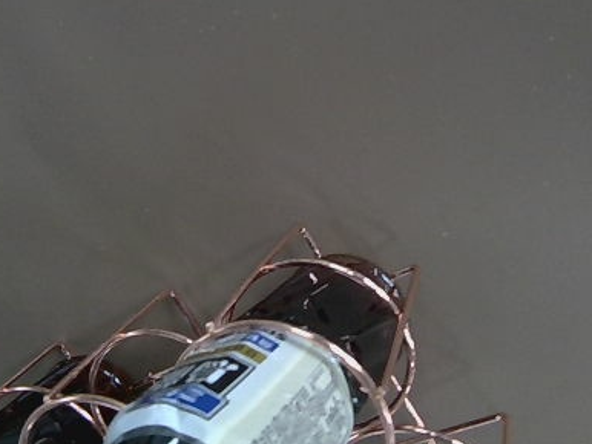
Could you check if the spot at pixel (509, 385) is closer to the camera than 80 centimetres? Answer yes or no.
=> yes
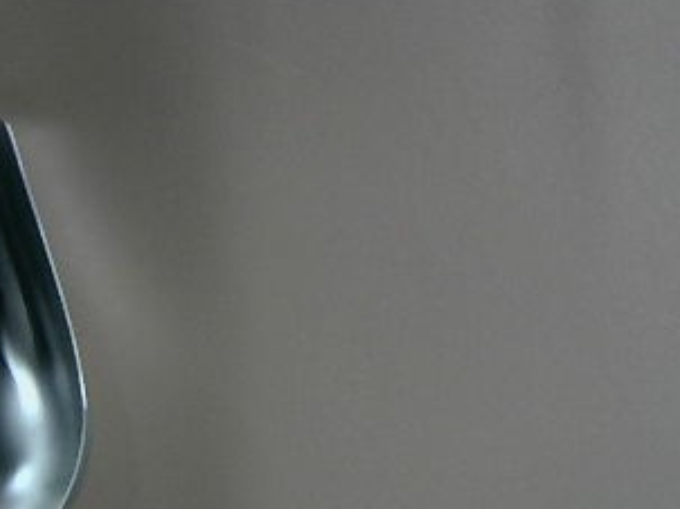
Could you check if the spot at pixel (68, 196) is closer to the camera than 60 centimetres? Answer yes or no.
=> yes
